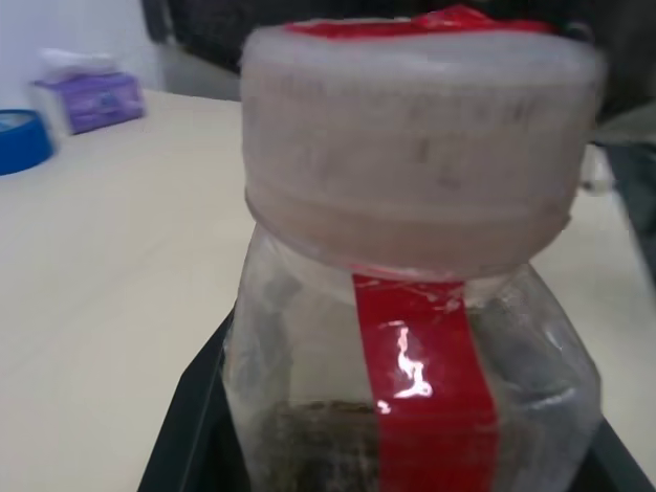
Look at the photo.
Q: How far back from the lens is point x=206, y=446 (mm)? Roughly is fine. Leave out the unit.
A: 58
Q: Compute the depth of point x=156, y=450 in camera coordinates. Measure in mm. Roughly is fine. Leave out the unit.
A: 59
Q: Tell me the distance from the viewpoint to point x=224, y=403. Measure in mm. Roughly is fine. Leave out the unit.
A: 64
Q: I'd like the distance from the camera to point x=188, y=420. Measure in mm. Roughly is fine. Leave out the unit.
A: 62
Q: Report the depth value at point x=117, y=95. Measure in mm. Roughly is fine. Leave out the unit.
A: 658
